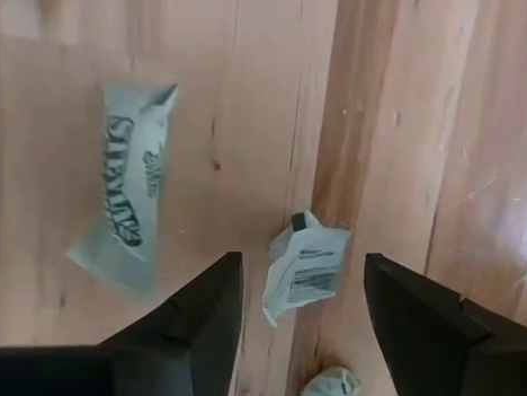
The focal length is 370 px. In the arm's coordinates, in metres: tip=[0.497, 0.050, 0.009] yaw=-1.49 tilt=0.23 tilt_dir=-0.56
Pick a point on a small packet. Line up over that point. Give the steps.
Small packet: pixel (303, 263)
Going straight down, the gripper lands at: (310, 266)
Offset right in the picture ~ -0.004 m
Offset up in the picture ~ 0.002 m
Picture right, in the arm's axes = (cos(yaw), sin(yaw)) = (cos(-1.49), sin(-1.49)) = (0.081, -0.997)
Picture up, in the arm's axes = (-sin(yaw), cos(yaw)) = (0.997, 0.081)
Move = offset right * picture right + offset up * picture up = -0.004 * (0.081, -0.997) + 0.002 * (0.997, 0.081) = (0.002, 0.004) m
New position = tip + move = (0.497, 0.050) + (0.002, 0.004) = (0.499, 0.054) m
Length of the move = sqrt(0.002**2 + 0.004**2) = 0.004 m
Already lined up (within 0.02 m)? 0.004 < 0.02, so yes
